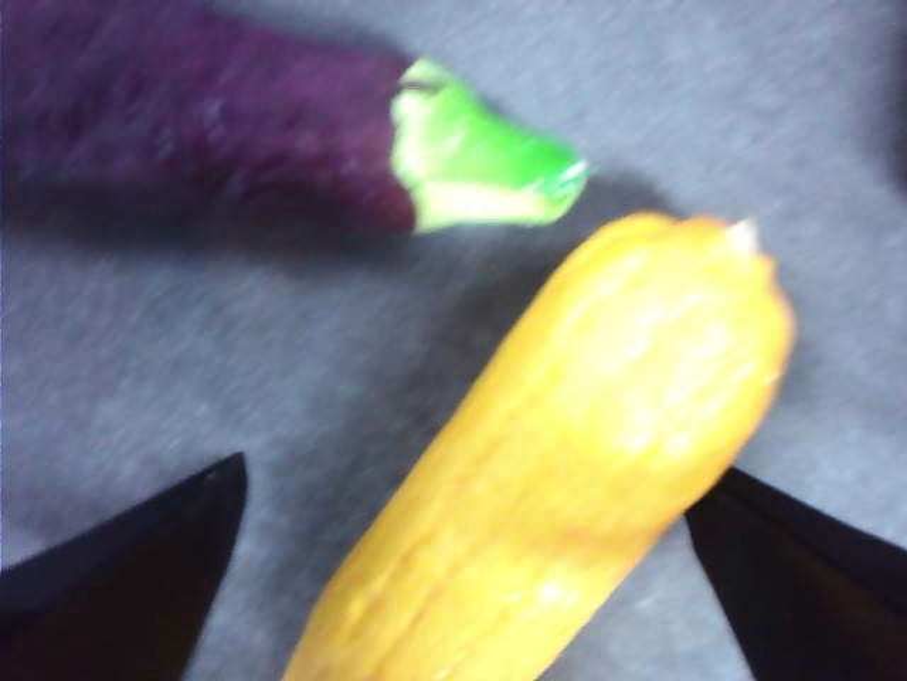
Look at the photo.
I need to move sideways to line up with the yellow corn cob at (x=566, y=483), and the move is 0.6in right.
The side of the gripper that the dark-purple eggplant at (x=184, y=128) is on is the left.
